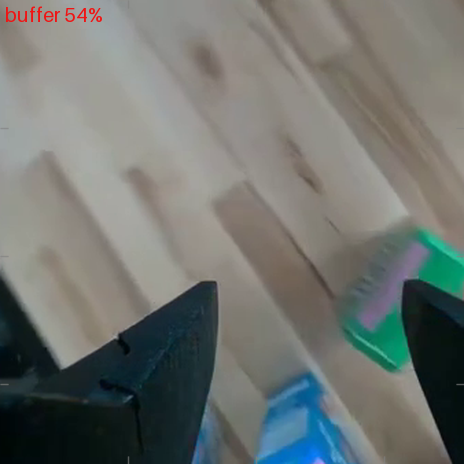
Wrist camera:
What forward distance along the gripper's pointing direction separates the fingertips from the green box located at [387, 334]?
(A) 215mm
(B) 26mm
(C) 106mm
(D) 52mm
C

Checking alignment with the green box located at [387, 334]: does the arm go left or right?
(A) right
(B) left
A

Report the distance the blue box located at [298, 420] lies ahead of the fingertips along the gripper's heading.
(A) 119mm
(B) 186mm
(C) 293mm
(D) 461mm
A

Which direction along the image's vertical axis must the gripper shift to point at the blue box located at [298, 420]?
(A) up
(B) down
B

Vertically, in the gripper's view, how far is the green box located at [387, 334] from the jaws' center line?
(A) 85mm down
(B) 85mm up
A

